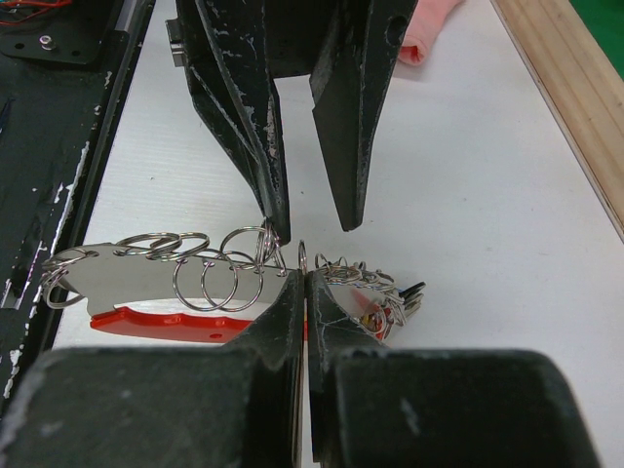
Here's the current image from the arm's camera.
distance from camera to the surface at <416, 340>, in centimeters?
24.4 cm
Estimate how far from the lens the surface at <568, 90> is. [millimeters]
330 mm
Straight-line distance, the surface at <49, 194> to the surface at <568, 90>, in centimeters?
41.8 cm
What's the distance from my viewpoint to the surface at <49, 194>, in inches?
9.8 in
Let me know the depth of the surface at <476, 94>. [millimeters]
346 mm
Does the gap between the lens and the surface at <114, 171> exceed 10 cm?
yes
